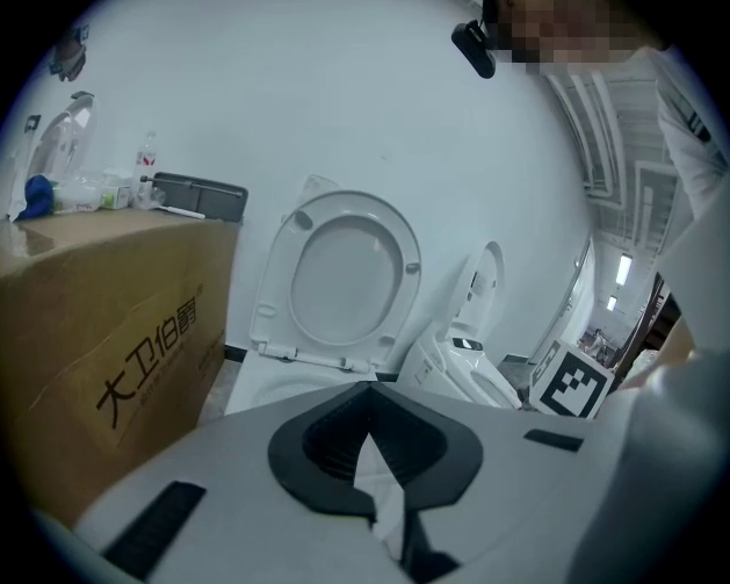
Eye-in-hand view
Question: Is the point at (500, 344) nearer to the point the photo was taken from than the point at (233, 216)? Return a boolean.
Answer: false

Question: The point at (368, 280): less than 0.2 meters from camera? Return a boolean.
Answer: false

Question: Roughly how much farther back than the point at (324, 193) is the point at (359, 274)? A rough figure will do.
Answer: 0.08 meters

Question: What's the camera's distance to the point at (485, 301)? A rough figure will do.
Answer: 0.85 meters

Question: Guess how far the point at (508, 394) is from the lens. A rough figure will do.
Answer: 0.61 meters

